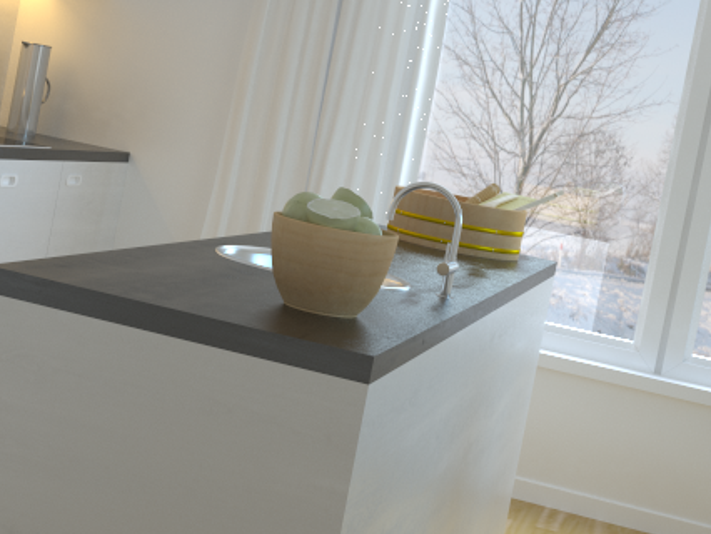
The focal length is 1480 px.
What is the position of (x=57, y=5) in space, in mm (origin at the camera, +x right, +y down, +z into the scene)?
(-1192, -1043, 5800)

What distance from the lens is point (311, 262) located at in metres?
2.30

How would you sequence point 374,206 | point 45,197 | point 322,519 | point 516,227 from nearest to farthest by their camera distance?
point 322,519 < point 516,227 < point 45,197 < point 374,206

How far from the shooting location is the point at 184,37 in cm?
568

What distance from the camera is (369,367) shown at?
2048mm

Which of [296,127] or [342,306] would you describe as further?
[296,127]

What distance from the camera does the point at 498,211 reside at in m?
4.02

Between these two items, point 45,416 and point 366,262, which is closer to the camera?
point 45,416

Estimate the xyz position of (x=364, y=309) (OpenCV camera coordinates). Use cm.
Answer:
(1, 7, 250)

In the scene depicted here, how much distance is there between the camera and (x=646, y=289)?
5407 millimetres

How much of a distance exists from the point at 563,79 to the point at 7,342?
360cm

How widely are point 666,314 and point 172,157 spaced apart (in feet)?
6.39

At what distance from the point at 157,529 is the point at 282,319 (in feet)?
1.16

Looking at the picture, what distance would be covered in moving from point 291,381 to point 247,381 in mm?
64

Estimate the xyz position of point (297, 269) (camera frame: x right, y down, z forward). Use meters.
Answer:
(-0.09, 0.00, 2.31)

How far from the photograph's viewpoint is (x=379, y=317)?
244 centimetres

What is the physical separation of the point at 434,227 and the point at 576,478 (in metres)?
1.76

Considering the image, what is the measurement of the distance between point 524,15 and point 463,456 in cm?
267

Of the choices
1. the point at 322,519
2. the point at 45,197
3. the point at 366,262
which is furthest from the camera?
the point at 45,197

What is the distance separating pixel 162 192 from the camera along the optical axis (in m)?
5.74

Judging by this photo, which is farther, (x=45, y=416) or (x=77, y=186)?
(x=77, y=186)

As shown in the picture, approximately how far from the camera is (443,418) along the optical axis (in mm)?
2789

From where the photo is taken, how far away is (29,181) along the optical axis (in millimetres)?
4955
